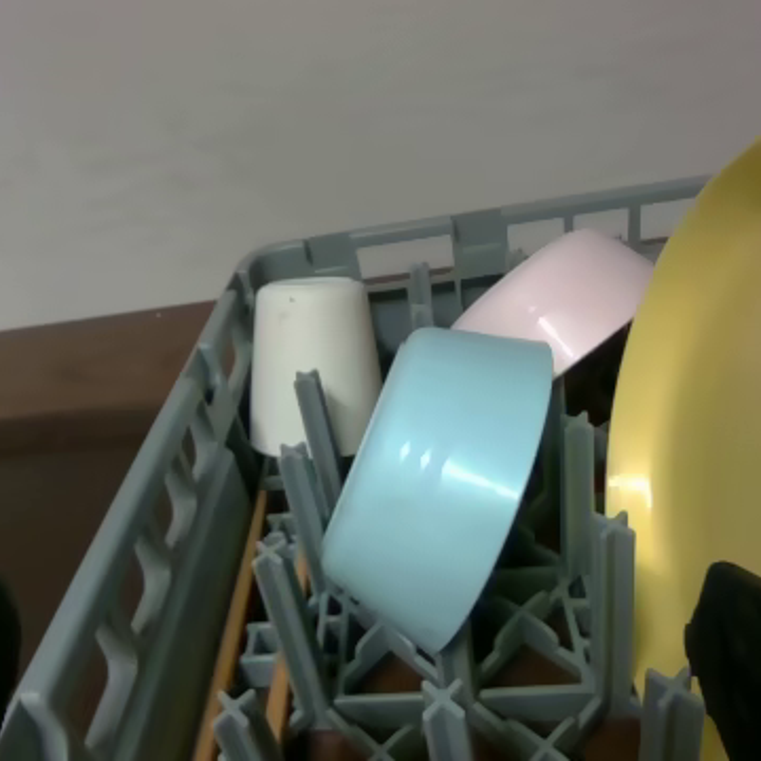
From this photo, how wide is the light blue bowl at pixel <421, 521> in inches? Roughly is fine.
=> Something like 2 in.
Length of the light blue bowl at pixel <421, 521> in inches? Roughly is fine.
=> That's around 4 in.
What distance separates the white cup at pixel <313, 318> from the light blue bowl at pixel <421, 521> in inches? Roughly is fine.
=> Roughly 6 in in a straight line.
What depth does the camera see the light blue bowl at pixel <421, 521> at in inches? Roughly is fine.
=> Estimated at 8 in.
